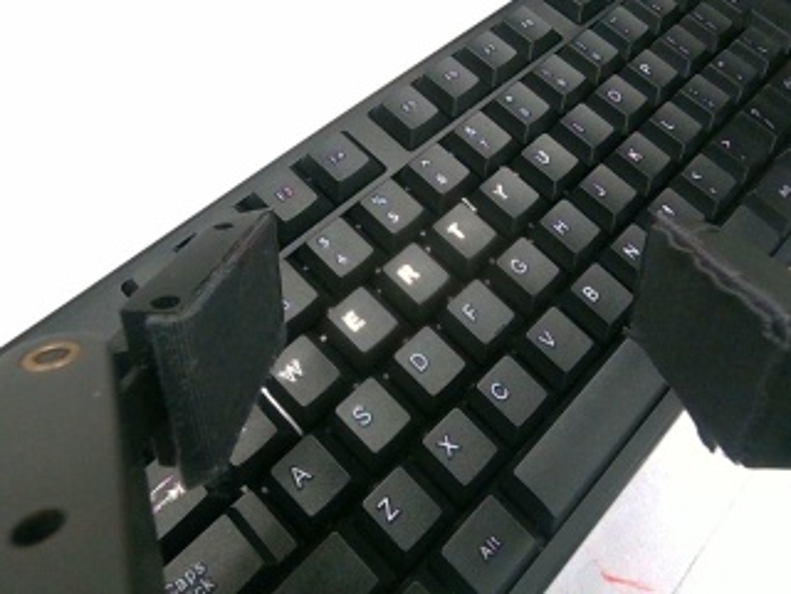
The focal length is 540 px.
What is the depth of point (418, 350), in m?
0.132
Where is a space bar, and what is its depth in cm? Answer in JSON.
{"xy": [559, 469], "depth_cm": 12.5}
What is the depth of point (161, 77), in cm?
18.6
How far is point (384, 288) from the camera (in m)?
0.141
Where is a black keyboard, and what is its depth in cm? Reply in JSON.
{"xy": [468, 409], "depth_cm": 13.1}
